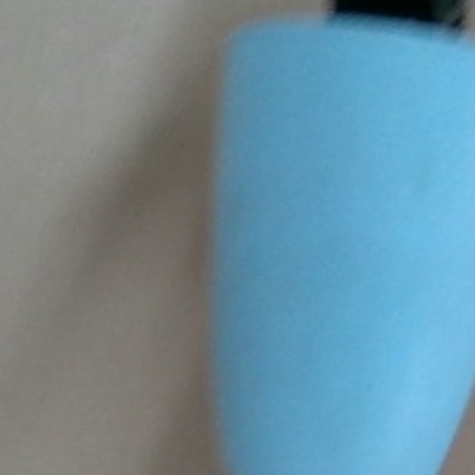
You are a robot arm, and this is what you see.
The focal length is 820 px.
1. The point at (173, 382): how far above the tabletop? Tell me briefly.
The point at (173, 382) is 0.0 inches above the tabletop.
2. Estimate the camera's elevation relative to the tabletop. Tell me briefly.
The lens's height over the tabletop is 20.6 inches.
